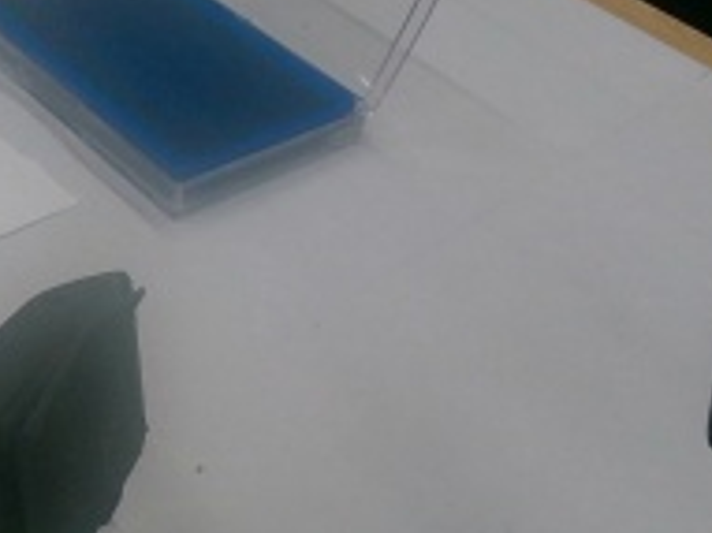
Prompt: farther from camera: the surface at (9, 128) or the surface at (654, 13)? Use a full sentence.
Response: Between the surface at (9, 128) and the surface at (654, 13), the greater distance from the camera belongs to the surface at (654, 13).

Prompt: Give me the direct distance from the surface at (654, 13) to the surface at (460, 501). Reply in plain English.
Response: Straight-line distance, the surface at (654, 13) to the surface at (460, 501): 0.433 m.

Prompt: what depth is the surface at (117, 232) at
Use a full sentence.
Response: Seen from the camera, the surface at (117, 232) lies at a depth of 0.241 m.

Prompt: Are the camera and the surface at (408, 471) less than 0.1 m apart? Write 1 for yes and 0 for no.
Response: 0

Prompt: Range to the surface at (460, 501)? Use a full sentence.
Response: Along the camera's viewing axis, the surface at (460, 501) is 0.198 m out.

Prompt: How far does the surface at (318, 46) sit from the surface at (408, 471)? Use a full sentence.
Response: The 3D distance between the surface at (408, 471) and the surface at (318, 46) comes to 0.214 m.

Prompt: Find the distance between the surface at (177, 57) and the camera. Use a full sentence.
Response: The image puts the surface at (177, 57) at a depth of 0.294 m.

